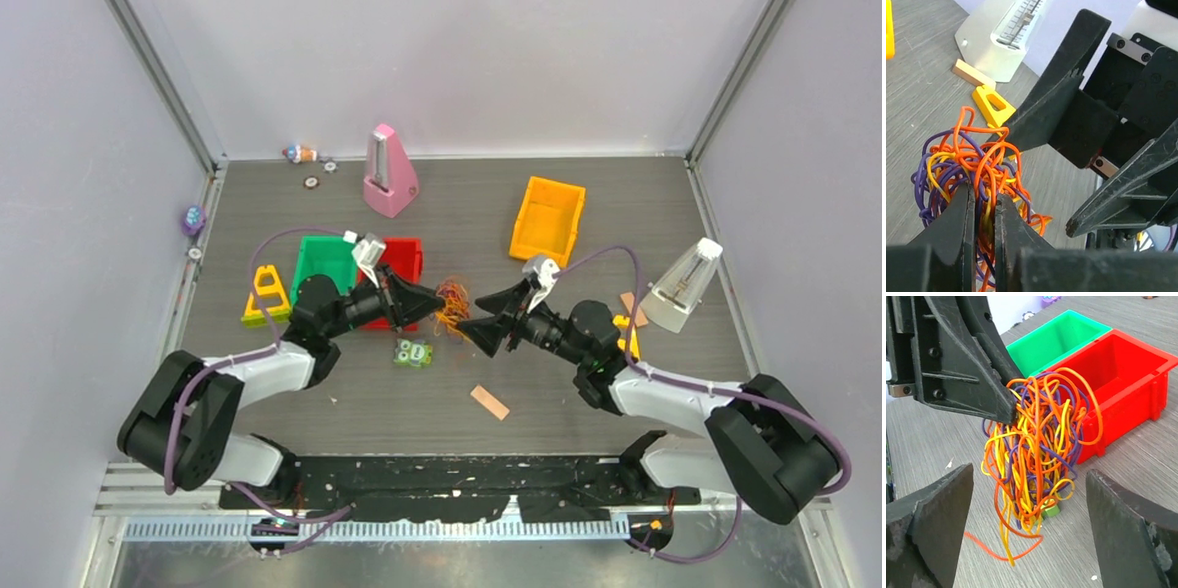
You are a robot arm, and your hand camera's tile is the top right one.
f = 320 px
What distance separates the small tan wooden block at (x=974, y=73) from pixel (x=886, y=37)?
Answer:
My estimate is 16.8 centimeters.
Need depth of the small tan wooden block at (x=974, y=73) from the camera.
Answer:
Around 52.4 centimeters.
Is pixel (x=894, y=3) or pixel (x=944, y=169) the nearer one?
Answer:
Pixel (x=944, y=169) sits closer.
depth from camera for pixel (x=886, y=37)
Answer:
About 37.8 centimeters.
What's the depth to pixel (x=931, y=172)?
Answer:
The camera is 14.4 centimeters from pixel (x=931, y=172).
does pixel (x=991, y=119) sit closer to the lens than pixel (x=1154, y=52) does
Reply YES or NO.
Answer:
NO
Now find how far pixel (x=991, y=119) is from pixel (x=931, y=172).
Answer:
34.8 centimeters or so.
